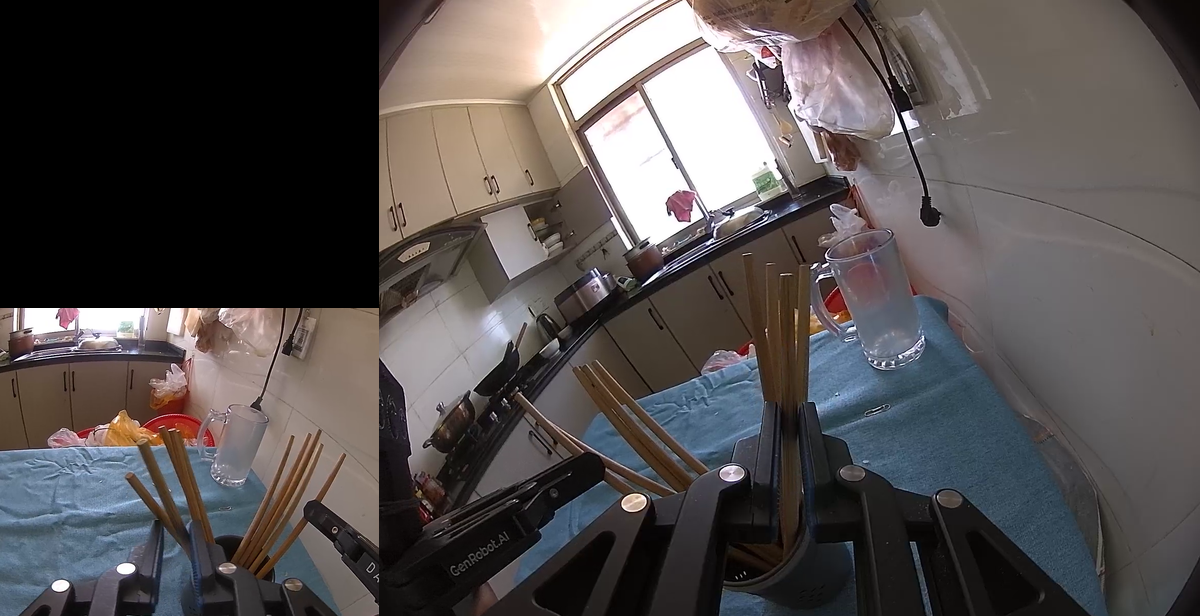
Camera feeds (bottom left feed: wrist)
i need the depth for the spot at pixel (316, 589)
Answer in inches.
~10.3 in.
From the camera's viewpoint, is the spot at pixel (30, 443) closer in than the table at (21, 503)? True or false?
False.
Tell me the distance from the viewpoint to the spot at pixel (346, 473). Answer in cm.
~36.1 cm.
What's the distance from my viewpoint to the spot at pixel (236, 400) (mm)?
~748 mm.
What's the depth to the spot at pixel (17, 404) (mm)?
~1038 mm.
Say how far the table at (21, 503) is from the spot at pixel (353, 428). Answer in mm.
~638 mm.
